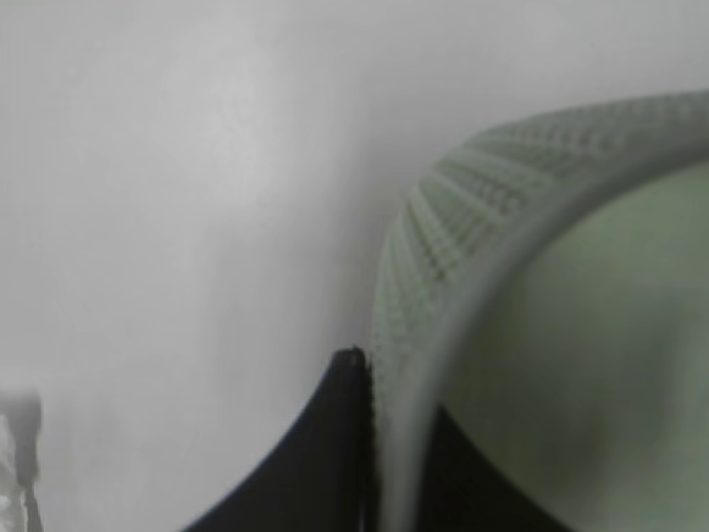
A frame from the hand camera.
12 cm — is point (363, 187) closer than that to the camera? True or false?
false
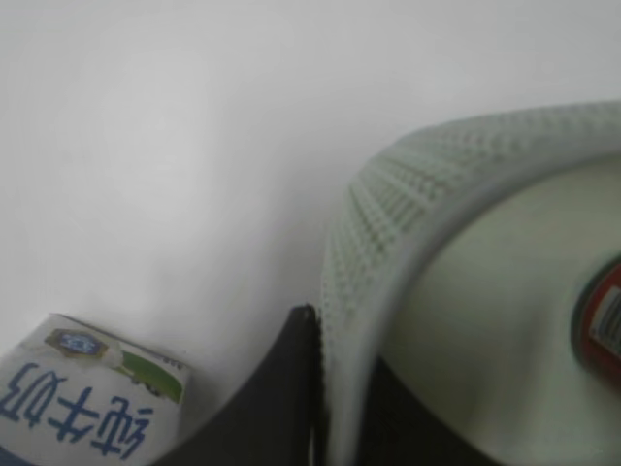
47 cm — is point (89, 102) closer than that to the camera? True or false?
true
